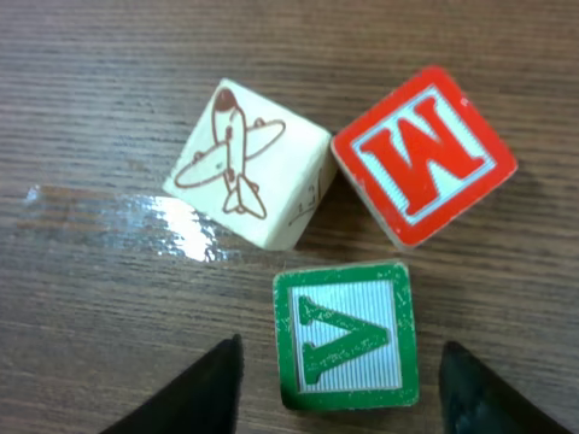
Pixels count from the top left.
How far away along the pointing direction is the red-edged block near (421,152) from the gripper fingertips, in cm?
Estimated 1.1 centimeters.
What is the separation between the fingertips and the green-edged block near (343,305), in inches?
It measures 0.8 inches.
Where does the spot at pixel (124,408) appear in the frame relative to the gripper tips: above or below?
The spot at pixel (124,408) appears below the gripper tips in the frame.
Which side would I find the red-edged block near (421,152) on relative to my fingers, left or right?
Confirmed: right.
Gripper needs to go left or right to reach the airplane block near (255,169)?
I'd say left.
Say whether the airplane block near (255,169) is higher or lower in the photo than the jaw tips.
In the photo, the airplane block near (255,169) appears higher than the jaw tips.
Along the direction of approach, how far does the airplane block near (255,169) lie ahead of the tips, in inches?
About 0.5 inches.
